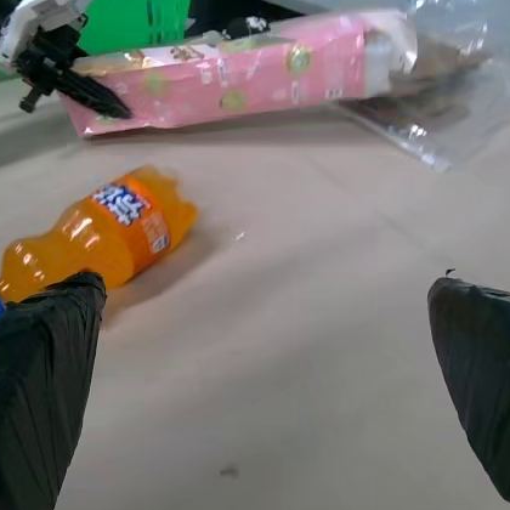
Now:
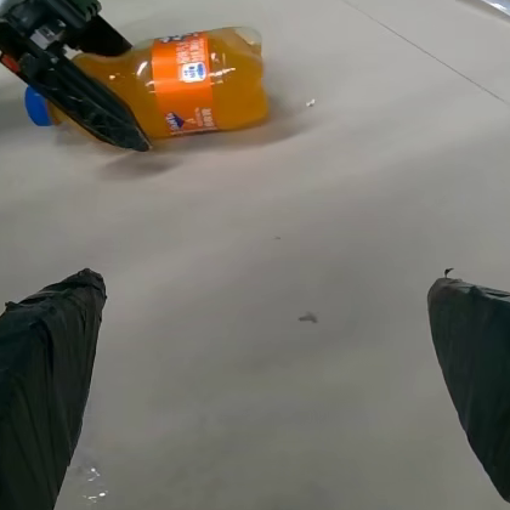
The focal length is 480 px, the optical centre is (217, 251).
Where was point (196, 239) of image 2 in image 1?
[127, 379]
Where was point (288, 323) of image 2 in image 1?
[212, 474]
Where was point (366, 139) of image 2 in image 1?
[291, 273]
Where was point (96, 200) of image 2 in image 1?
hidden
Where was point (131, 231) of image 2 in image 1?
hidden
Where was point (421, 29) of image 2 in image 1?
[343, 163]
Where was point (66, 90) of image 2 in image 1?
moved
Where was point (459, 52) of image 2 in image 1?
[375, 187]
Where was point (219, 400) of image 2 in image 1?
out of view
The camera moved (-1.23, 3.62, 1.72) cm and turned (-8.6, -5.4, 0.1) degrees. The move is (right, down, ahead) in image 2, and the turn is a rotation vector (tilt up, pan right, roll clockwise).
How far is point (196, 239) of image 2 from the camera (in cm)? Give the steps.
Same point in image 1: (127, 379)
Lens distortion: small
Without the rotation = (127, 379) rotated by (8.6, 5.4, -0.1) degrees = (175, 303)
Disparity in y = 303 - 239 = 64 px
Pixels from centre = 303 - 251 = 52 px
Depth = (focal length * move down - pixels from centre * move ahead) / disparity = (480 * 3.62 - 52 * 1.72) / 64 = (1737.6 - 89.44) / 64 = 1648.16 / 64 = 25.8 cm
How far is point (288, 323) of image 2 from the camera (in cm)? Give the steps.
Same point in image 1: (212, 474)
Lens distortion: small
Without the rotation = (212, 474) rotated by (8.6, 5.4, -0.1) degrees = (257, 392)
Disparity in y = 392 - 323 = 69 px
Pixels from centre = 392 - 251 = 141 px
Depth = (focal length * move down - pixels from centre * move ahead) / disparity = (480 * 3.62 - 141 * 1.72) / 69 = (1737.6 - 242.52) / 69 = 1495.08 / 69 = 21.7 cm
